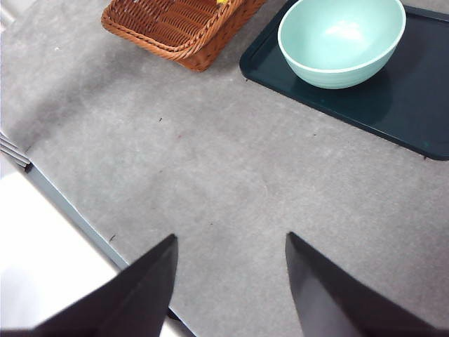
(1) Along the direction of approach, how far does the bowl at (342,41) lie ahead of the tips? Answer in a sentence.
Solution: The along-axis distance from the fingertips to the bowl at (342,41) works out to 28.8 cm.
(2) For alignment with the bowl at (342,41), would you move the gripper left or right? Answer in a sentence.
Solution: Compared with the jaws, the bowl at (342,41) is off to the right.
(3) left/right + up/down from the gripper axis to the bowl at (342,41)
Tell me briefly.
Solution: Move 12.9 cm right and 7.5 cm up.
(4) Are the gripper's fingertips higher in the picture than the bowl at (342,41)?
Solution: No.
